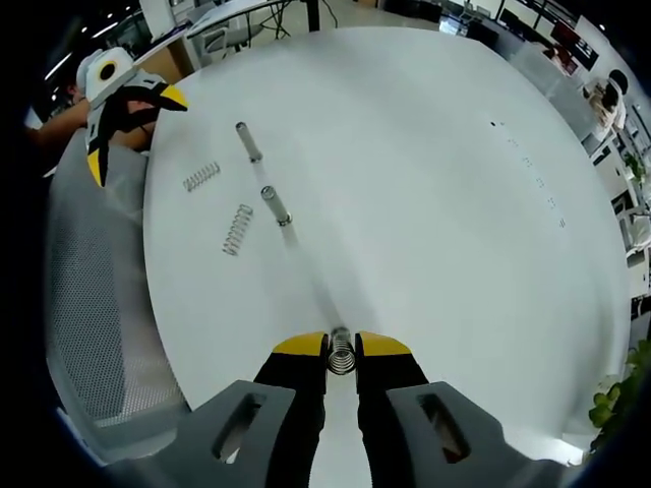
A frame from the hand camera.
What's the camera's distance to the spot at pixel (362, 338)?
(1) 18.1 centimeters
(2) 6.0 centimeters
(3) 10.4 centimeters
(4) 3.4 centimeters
3
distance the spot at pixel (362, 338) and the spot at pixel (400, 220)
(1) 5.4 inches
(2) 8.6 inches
1
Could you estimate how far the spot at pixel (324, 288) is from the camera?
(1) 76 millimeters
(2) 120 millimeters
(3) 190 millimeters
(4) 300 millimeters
3
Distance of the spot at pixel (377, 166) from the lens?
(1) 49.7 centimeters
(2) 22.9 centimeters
2
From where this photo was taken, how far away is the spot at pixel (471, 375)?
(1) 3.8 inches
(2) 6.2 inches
2
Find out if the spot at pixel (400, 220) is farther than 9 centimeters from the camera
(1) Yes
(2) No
1
